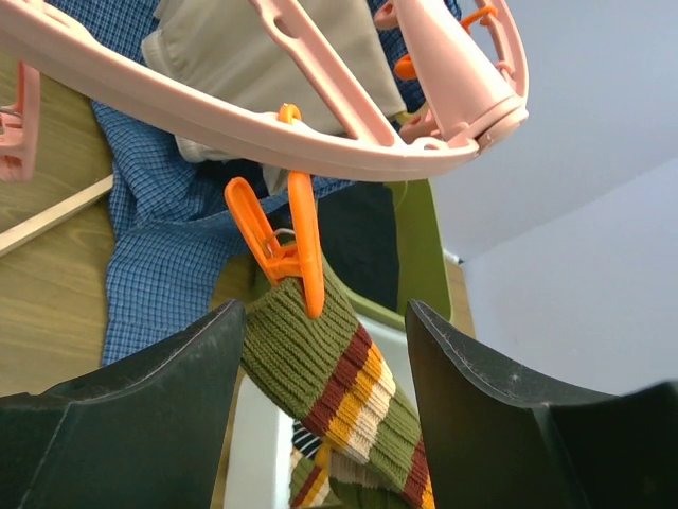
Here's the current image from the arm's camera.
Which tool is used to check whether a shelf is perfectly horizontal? A spirit level is used to check that a shelf is horizontal.
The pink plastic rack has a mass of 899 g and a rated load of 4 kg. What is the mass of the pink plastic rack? The pink plastic rack has a mass of 899 g.
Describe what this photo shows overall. A striped green knit item hangs by an orange clip from a pink plastic hanging rack, between the two dark fingers of a gripper. Below and behind it are a green bin, a white container, and blue and beige fabric over a wood-look surface. Plain pale walls fill the right side.
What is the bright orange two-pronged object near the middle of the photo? It is a plastic clothespin.
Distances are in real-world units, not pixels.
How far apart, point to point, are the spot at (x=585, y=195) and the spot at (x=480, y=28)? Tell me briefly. It's about 51 centimeters.
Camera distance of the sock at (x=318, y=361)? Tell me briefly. 16 centimeters, roughly.
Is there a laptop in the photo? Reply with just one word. No
